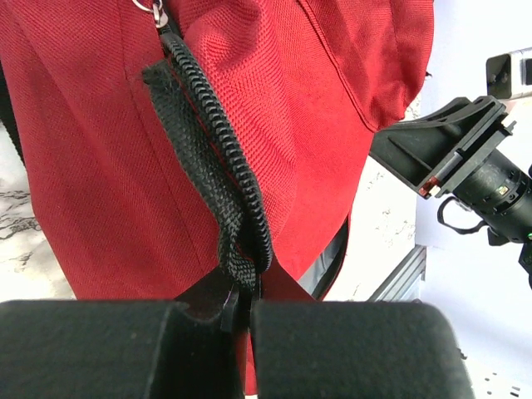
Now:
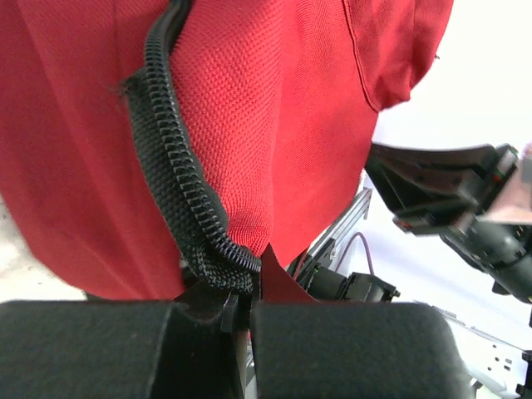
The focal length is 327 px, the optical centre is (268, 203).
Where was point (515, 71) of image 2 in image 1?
out of view
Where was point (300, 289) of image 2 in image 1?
on the gripper
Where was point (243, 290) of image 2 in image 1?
on the gripper
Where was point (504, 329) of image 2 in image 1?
out of view
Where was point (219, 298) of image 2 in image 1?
on the gripper
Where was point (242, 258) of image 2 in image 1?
on the gripper
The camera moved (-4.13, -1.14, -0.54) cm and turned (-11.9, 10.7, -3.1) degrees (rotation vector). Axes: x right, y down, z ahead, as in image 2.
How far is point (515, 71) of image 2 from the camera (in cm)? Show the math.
Same point in image 1: out of view, so can't triangulate
Estimated depth ≈ 54.4 cm
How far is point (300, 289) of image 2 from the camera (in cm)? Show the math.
Same point in image 1: it moves with the camera, so can't triangulate
Estimated depth ≈ 8.7 cm
